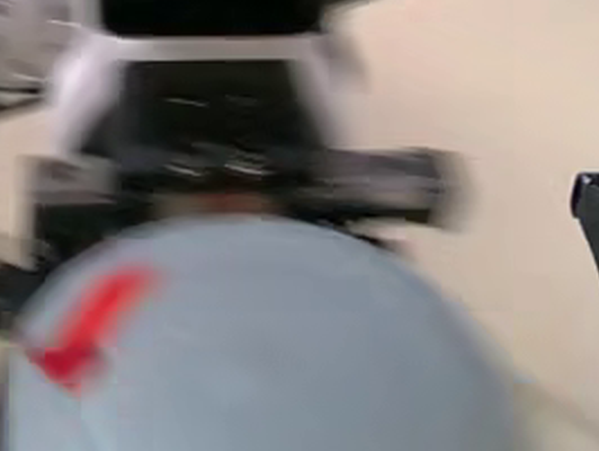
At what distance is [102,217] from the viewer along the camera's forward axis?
0.147 meters

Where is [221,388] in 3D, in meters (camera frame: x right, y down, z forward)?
(-0.007, 0.014, 0.079)

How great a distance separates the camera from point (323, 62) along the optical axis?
17.6cm

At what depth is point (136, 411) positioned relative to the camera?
7.7 centimetres

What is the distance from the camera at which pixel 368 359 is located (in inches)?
3.34

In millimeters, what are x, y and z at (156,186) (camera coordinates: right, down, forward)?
(-24, -7, 148)

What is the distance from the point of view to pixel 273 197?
0.154 meters

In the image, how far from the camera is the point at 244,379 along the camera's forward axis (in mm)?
80

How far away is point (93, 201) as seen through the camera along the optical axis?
0.482 feet

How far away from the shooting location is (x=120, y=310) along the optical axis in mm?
82

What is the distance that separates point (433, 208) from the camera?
16.9 cm
